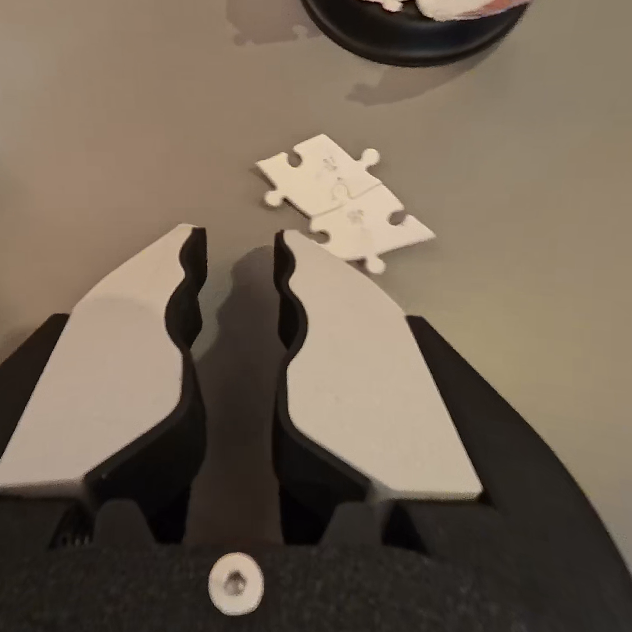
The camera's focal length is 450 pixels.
Depth of the surface at (534, 299) from the viewer? Give it in cm.
Answer: 16.2 centimeters.
Need depth of the surface at (142, 442) from the camera. Give it in cm.
Answer: 6.6 centimeters.
Measure the straight-line distance from the surface at (534, 299) to the surface at (456, 368). Give it in cm.
Answer: 8.8 centimeters.
